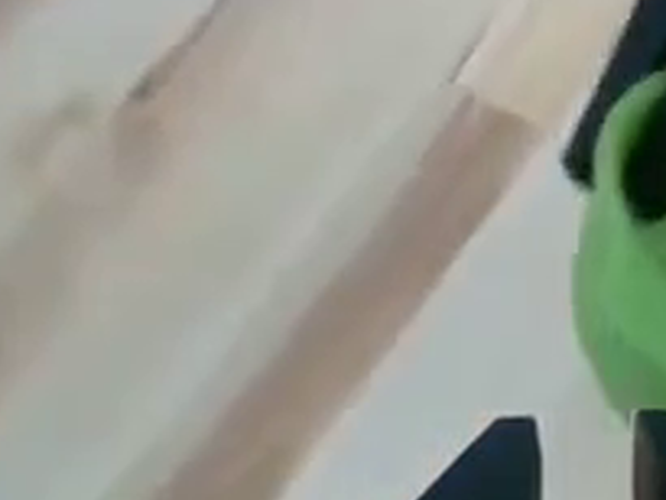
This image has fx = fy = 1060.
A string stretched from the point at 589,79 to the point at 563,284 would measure 2.8 inches.
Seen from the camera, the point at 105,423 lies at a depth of 12.0 inches.
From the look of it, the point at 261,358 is 11.9 inches from the camera.
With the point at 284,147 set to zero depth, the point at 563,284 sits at -1.9 inches.
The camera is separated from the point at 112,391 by 12.2 inches.
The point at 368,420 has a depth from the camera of 11.2 inches.
